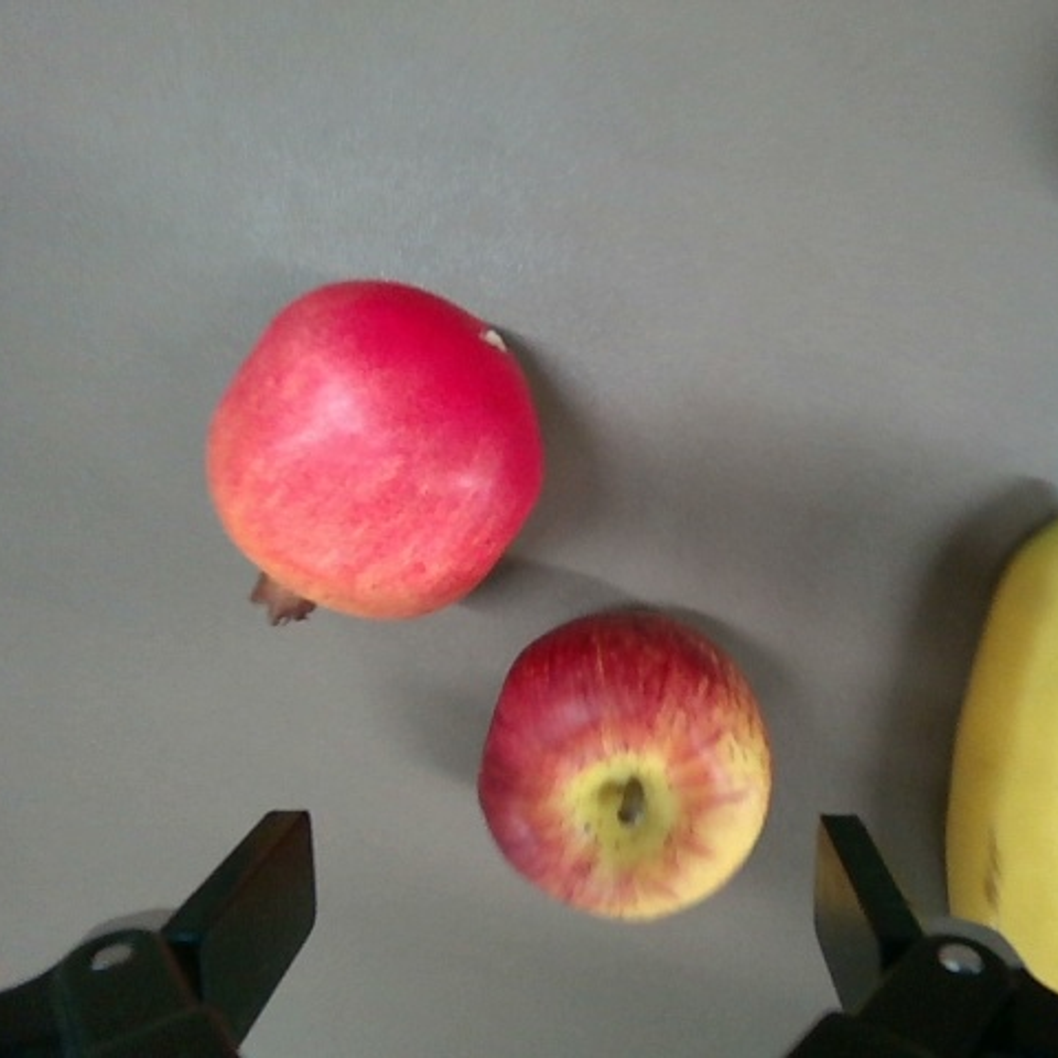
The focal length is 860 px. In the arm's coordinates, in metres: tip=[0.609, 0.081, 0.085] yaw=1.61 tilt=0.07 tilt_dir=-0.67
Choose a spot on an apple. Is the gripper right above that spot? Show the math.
Apple: at (624, 763)
Going straight down, the gripper lands at: (578, 790)
Gap right in the image ~ 0.011 m
Gap up in the image ~ 0.007 m
Image right, in the arm's axes = (cos(yaw), sin(yaw)) = (cos(1.61), sin(1.61)) = (-0.039, 0.999)
Image up, in the arm's axes = (-sin(yaw), cos(yaw)) = (-0.999, -0.039)
Move = gap right * image right + gap up * image up = 0.011 * (-0.039, 0.999) + 0.007 * (-0.999, -0.039) = (-0.007, 0.011) m
Target = tip + move = (0.609, 0.081) + (-0.007, 0.011) = (0.602, 0.092) m
Length of the move = sqrt((-0.007)**2 + 0.011**2) = 0.013 m
Lined up (within 0.02 m)? 0.013 < 0.02, so yes
